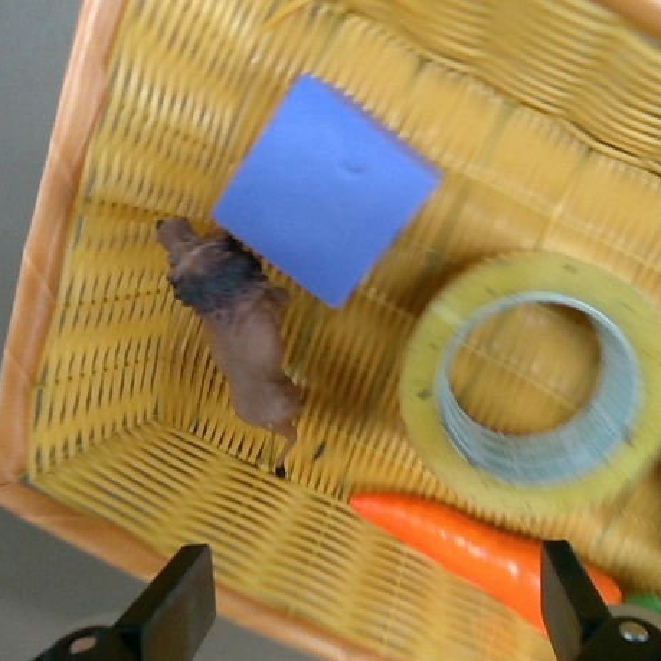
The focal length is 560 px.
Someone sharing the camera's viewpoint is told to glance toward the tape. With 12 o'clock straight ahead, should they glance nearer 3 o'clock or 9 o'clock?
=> 3 o'clock
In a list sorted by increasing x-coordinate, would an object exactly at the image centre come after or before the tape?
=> before
